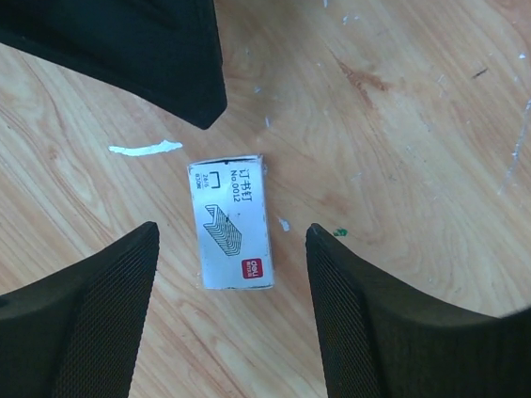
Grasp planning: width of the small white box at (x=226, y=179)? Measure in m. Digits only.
0.03

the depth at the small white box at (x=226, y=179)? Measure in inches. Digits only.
6

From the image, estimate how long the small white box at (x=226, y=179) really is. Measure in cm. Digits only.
6

